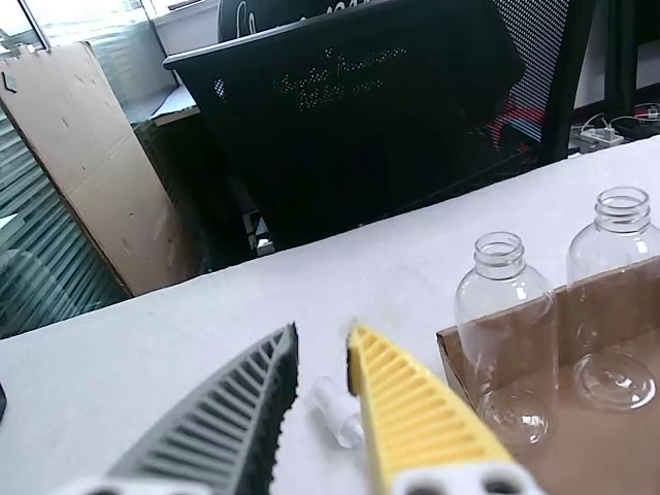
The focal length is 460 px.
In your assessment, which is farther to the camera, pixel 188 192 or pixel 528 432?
pixel 188 192

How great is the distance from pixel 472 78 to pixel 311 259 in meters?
0.300

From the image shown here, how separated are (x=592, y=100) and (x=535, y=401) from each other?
2.269 metres

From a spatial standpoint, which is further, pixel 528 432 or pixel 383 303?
pixel 383 303

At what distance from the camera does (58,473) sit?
304mm

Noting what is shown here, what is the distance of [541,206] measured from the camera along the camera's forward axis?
0.406 meters

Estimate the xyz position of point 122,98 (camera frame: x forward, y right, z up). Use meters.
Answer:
(1.504, -0.671, 0.486)

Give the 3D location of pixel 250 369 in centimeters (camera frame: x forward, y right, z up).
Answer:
(10.6, -1.8, -2.7)

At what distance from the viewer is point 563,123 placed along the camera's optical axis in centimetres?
62.2

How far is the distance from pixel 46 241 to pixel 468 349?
1.072 m

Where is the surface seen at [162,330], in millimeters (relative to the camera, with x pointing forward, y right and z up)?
(413, -149, -72)

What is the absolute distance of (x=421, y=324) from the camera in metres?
0.329

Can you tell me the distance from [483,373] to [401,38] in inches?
15.40

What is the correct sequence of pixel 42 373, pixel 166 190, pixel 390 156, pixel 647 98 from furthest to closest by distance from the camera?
1. pixel 647 98
2. pixel 166 190
3. pixel 390 156
4. pixel 42 373

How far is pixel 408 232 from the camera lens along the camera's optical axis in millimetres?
435

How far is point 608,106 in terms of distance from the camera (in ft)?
6.372

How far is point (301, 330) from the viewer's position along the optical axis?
36.0 cm

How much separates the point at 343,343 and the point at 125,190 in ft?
3.595

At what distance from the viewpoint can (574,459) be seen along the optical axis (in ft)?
0.717

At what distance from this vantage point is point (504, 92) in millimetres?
575

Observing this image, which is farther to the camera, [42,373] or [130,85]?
[130,85]

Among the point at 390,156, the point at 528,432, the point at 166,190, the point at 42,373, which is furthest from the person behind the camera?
the point at 166,190

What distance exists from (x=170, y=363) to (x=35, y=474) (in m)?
0.111
